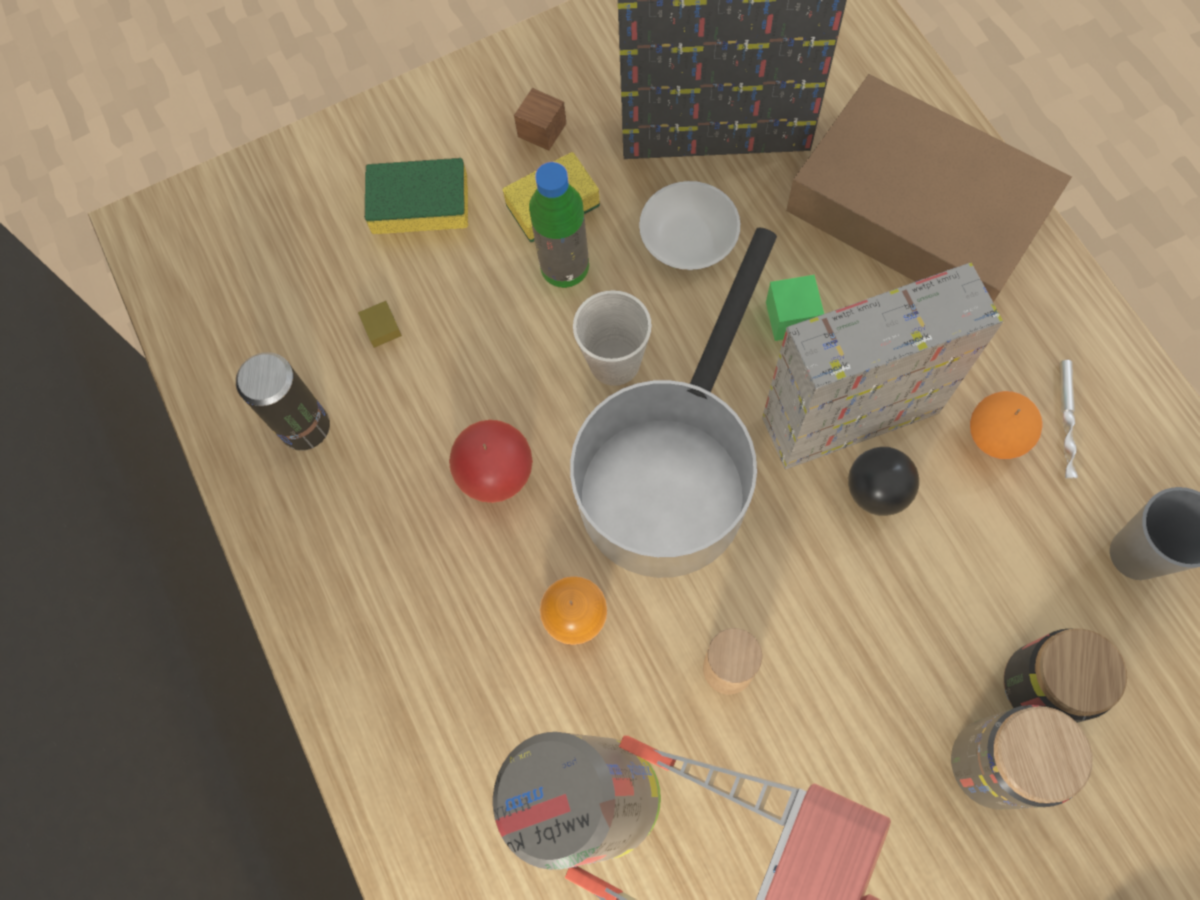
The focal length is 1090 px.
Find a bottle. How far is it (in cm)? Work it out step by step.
Location: (559, 227)
Edges: (532, 228), (584, 221)
Size in pixels = sqrt((584 - 532)^2 + (228 - 221)^2) = 52 px
Real size: about 5.1 cm
Distance = focal length * real size / size in pixels = 1090 * 5.1 / 52 = 106.9 cm
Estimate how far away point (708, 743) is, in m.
1.00
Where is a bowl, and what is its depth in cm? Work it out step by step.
Location: (689, 225)
Edges: (639, 225), (739, 225)
Size in pixels = 739 - 639 = 100 px
Real size: about 10.6 cm
Distance = focal length * real size / size in pixels = 1090 * 10.6 / 100 = 115.5 cm
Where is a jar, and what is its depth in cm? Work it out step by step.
Location: (1067, 674)
Edges: (1009, 658), (1125, 686)
Size in pixels = sqrt((1125 - 1009)^2 + (686 - 658)^2) = 119 px
Real size: about 10.0 cm
Distance = focal length * real size / size in pixels = 1090 * 10.0 / 119 = 91.6 cm
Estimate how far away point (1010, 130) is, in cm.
204.5
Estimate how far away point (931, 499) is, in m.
1.07
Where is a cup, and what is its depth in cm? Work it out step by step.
Location: (1165, 531)
Edges: (1155, 495), (1155, 577)
Size in pixels = 577 - 495 = 82 px
Real size: about 7.4 cm
Distance = focal length * real size / size in pixels = 1090 * 7.4 / 82 = 98.4 cm
